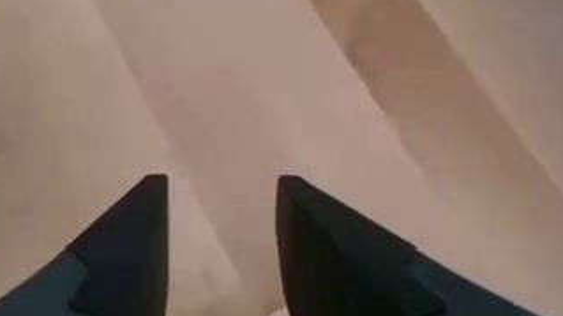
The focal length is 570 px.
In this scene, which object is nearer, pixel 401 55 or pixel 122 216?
pixel 122 216

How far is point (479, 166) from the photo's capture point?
27.3cm

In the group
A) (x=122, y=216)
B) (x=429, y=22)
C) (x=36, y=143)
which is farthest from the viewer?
(x=429, y=22)

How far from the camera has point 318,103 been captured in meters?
0.27

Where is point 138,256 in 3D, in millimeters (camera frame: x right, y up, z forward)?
(-18, -12, 69)

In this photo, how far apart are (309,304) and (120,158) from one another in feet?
0.58

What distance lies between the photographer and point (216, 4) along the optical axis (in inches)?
10.76

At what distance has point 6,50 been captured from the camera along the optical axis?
0.824 feet

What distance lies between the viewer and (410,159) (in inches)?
10.60

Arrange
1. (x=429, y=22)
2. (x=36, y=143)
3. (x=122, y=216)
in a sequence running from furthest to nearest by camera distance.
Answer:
(x=429, y=22) → (x=36, y=143) → (x=122, y=216)

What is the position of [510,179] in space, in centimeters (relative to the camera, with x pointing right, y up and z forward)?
(9.8, -0.8, 27.4)

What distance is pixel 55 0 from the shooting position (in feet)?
0.85

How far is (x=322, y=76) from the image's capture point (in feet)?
0.90

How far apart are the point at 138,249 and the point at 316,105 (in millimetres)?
204

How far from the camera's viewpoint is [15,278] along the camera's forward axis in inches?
9.05

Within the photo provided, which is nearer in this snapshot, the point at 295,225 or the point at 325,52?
the point at 295,225

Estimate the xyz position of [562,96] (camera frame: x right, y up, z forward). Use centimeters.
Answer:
(12.6, 3.0, 28.8)

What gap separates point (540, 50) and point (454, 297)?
25.5 centimetres

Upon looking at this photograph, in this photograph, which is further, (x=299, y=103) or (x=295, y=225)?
(x=299, y=103)

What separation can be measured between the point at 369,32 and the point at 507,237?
4.24 inches

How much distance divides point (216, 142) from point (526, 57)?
0.500ft

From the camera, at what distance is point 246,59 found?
0.27 meters

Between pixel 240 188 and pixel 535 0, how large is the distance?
173 millimetres
